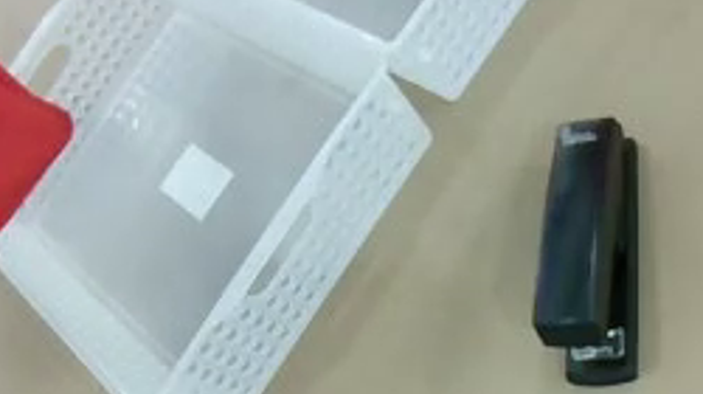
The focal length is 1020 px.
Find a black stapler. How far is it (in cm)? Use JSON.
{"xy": [589, 285], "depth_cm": 41.2}
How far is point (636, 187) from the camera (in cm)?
47.2
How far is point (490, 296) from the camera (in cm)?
49.4
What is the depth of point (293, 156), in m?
0.587
